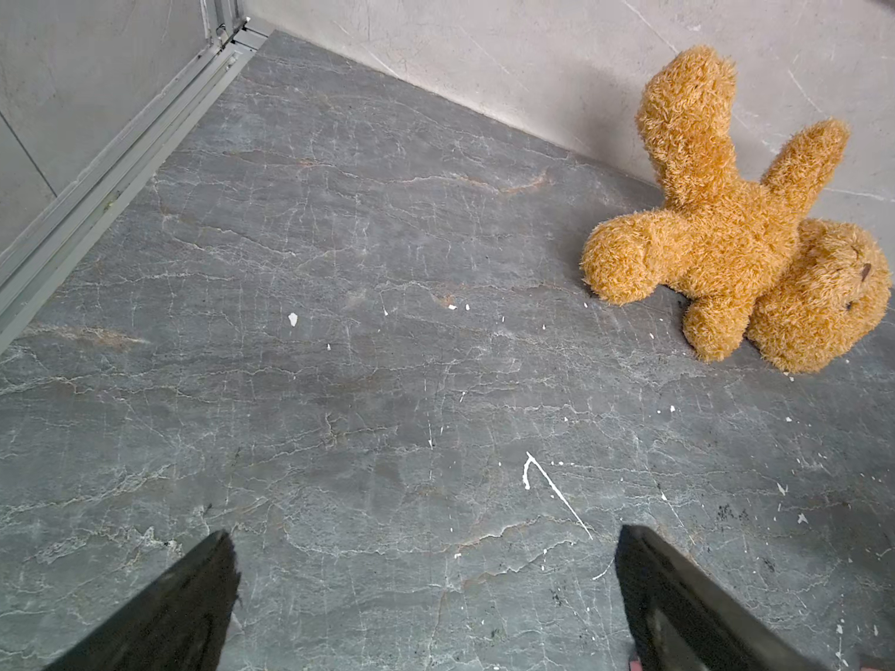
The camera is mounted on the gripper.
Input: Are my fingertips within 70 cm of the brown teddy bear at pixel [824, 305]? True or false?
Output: true
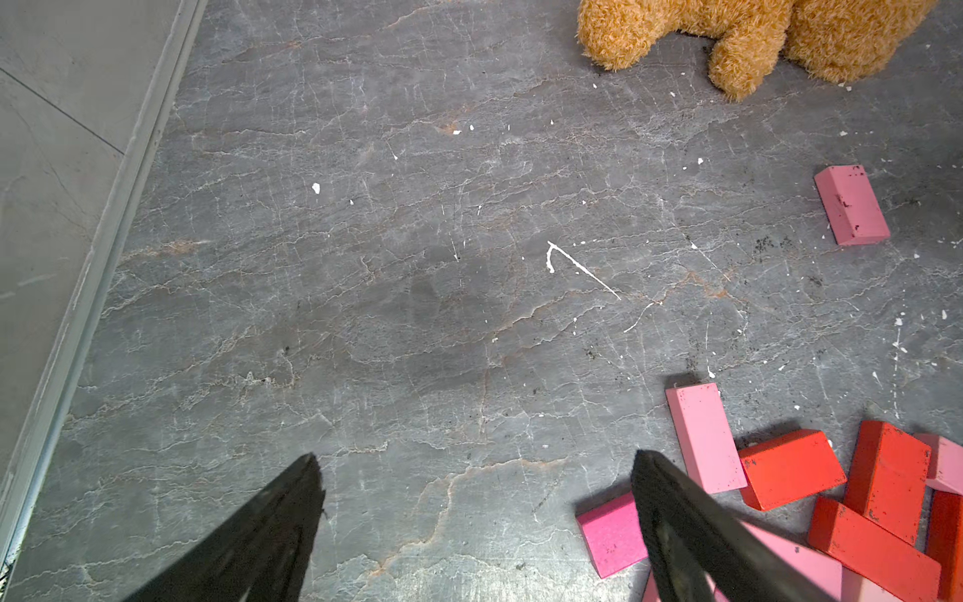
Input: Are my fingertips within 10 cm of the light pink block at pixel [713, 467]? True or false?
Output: false
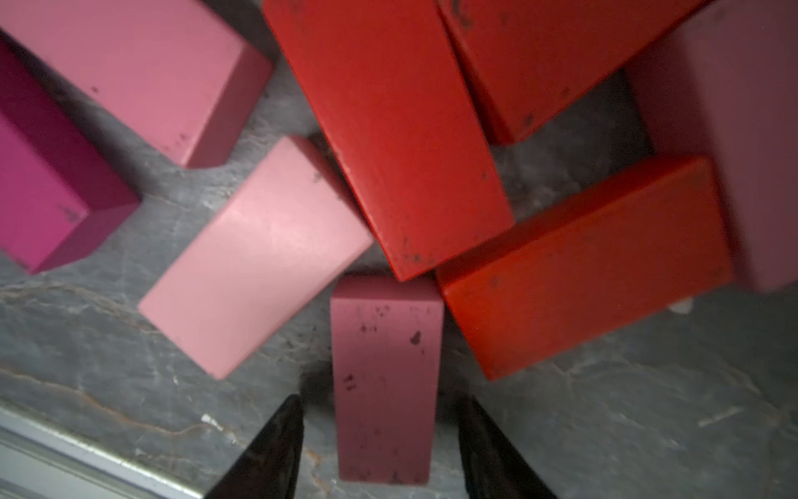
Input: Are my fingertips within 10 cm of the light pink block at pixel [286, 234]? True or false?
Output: true
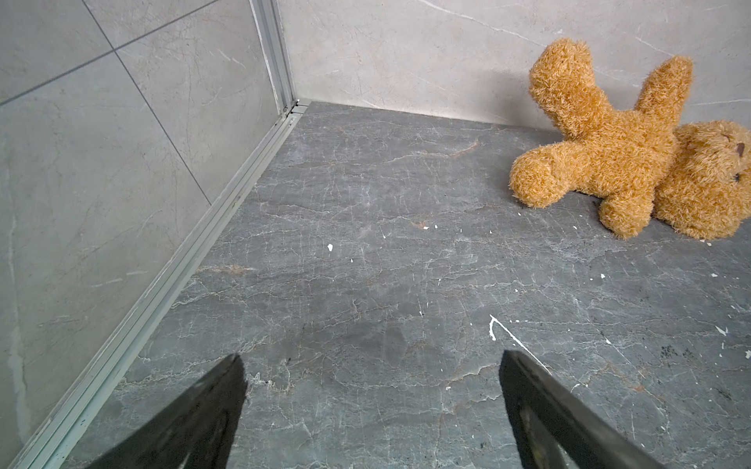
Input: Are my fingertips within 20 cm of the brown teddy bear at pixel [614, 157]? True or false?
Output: false
